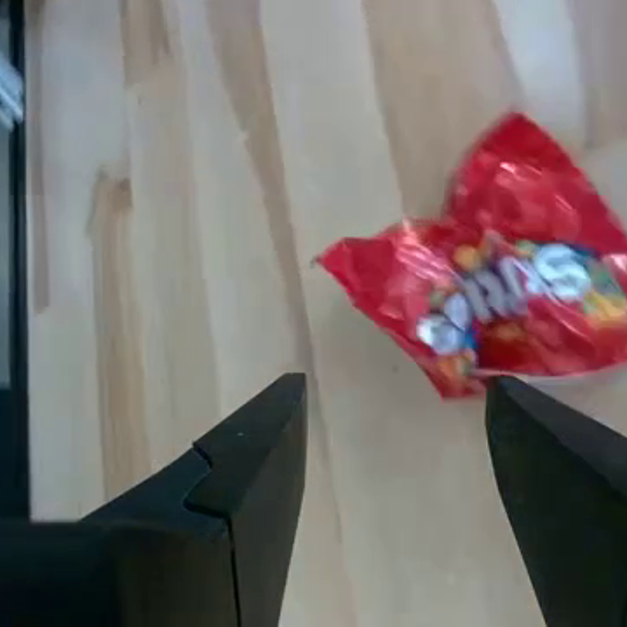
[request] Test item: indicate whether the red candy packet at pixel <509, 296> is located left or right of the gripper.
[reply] right
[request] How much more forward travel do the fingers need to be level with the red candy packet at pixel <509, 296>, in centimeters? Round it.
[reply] 3 cm
